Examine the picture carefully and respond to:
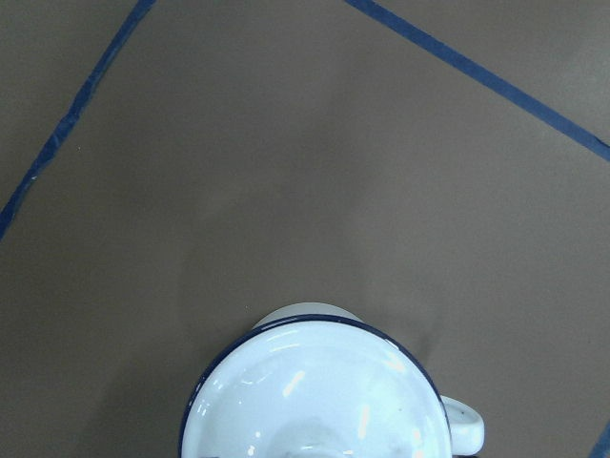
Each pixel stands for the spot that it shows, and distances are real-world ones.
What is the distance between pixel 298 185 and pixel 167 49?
122 mm

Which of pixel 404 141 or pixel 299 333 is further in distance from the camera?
pixel 404 141

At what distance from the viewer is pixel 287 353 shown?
0.174 metres

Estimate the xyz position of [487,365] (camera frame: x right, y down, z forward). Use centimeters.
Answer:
(11.3, 8.3, 27.5)

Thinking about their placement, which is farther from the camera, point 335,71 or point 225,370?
point 335,71

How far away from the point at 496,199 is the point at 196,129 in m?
0.194

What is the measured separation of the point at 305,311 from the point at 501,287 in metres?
0.124

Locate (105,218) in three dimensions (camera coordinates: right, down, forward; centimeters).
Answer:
(-12.6, -0.9, 27.9)

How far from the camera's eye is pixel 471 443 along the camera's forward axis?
8.42 inches

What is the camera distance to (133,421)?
27.3 cm

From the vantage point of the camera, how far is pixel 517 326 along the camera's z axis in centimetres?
27.6

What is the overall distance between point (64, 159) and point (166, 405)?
0.167 m

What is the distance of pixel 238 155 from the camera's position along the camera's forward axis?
0.281 m

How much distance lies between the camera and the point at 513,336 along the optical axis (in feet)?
0.905

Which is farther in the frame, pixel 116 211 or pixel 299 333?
pixel 116 211

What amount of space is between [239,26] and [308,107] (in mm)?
69

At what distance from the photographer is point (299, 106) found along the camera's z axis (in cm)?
28.2

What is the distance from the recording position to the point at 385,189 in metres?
0.280

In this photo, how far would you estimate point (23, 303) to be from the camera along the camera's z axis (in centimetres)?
27.6

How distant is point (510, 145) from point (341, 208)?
11.4 cm

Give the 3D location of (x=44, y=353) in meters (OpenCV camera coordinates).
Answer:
(-0.162, 0.076, 0.275)
